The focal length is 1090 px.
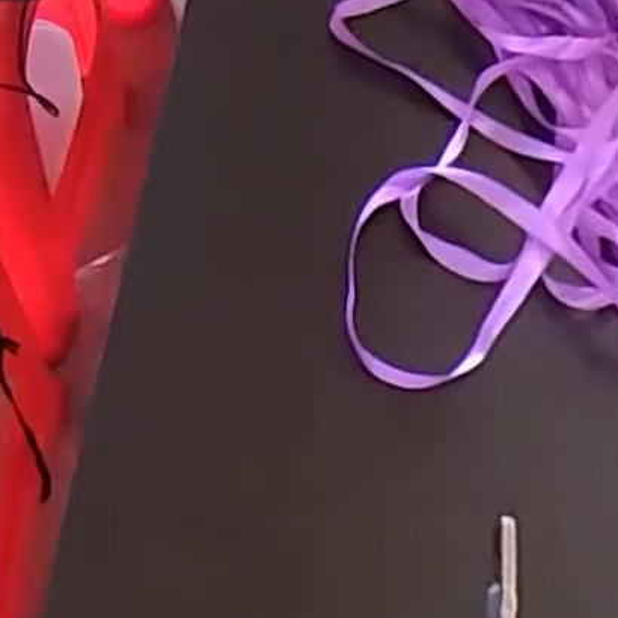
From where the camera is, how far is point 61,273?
117.2 centimetres

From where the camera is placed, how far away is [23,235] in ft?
3.545

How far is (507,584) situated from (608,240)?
0.487 ft

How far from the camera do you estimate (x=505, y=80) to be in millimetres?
498

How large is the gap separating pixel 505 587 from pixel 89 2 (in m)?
1.039

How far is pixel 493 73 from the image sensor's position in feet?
1.614

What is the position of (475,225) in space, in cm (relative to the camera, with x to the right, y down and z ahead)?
(6.8, -3.5, 45.2)

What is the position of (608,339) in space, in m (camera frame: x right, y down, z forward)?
(0.122, 0.011, 0.463)

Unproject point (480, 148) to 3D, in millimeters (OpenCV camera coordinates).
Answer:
(76, -72, 486)

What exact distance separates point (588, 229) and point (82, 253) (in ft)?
2.727

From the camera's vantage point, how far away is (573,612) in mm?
392

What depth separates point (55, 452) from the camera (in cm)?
119.1

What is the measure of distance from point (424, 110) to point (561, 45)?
6.7 centimetres

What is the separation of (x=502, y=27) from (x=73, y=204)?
75.5 cm

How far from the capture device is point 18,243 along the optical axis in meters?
1.075

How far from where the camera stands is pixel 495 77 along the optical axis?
496 mm

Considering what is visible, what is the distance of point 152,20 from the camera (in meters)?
1.568
